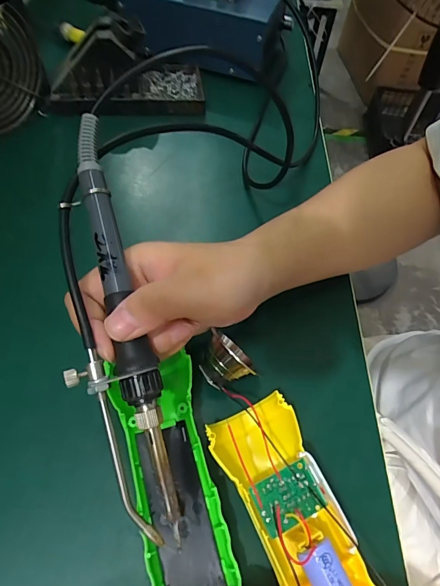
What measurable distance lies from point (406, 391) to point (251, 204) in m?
0.218

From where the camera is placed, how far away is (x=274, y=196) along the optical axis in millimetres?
349

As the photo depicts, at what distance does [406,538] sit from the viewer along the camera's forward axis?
23.1cm

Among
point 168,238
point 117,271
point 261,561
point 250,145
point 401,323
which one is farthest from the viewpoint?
point 401,323

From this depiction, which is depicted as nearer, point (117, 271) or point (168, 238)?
point (117, 271)

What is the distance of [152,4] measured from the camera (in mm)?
435

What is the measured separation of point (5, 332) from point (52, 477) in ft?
0.332

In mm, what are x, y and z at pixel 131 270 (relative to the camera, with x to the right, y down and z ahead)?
(-46, -12, 191)

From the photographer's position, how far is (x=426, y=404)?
296mm

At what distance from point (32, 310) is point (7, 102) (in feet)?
0.757

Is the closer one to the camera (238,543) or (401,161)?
(238,543)

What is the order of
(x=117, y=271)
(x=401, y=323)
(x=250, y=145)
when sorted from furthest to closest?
(x=401, y=323) > (x=250, y=145) > (x=117, y=271)

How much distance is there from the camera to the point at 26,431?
22.6cm

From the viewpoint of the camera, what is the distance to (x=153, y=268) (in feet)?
0.640

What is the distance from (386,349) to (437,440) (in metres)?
0.117

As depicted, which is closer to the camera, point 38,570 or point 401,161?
point 38,570

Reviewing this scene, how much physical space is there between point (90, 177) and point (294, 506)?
0.653ft

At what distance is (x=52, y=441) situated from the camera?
0.732ft

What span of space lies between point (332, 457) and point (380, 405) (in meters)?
0.129

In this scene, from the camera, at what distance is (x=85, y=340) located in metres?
0.174

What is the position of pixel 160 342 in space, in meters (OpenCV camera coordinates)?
(-0.030, 0.026, 0.190)

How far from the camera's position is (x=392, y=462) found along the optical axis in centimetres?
26.7

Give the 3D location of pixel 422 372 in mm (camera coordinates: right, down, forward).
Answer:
(178, 70, 326)
